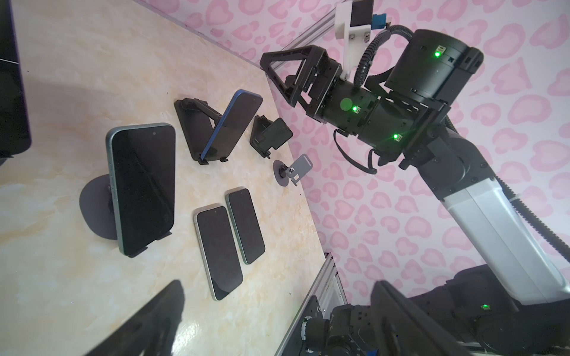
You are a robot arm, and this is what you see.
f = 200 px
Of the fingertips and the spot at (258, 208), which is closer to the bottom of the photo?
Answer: the fingertips
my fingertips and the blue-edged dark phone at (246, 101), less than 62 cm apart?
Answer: yes
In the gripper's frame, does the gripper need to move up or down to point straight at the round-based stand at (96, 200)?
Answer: down
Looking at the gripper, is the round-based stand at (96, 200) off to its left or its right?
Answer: left
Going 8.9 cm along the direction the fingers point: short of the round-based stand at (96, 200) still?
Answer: yes
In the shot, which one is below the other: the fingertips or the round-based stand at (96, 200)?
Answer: the fingertips
